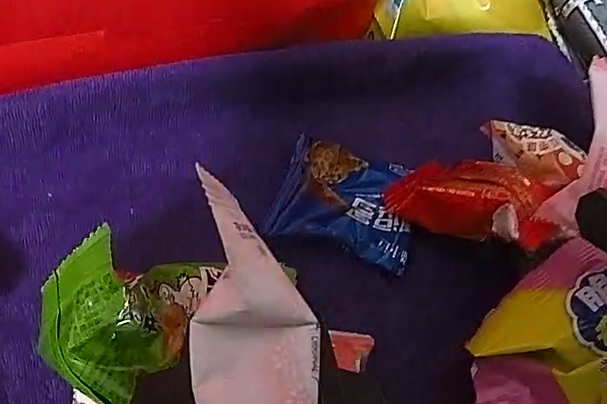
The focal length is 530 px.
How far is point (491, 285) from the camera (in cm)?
21.4
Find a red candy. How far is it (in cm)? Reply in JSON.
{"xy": [469, 198], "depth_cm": 18.9}
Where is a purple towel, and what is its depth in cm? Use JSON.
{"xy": [110, 125], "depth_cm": 20.2}
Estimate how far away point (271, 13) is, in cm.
20.0
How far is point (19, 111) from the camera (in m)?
0.183
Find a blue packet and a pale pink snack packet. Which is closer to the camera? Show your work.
Blue packet: at (350, 211), depth ≈ 20.5 cm
Pale pink snack packet: at (251, 356), depth ≈ 8.6 cm
Compare the depths: 8.6 < 20.5
Closer: pale pink snack packet
